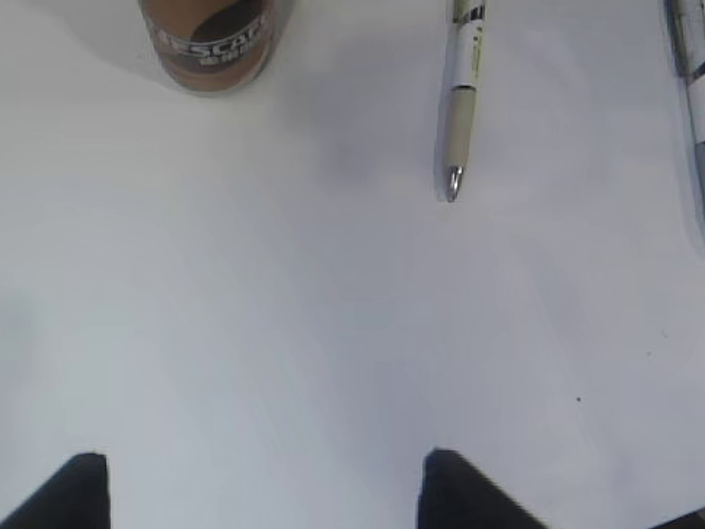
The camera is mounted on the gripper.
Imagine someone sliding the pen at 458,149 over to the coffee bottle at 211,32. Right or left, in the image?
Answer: Left.
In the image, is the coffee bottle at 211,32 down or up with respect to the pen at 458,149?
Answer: Up.
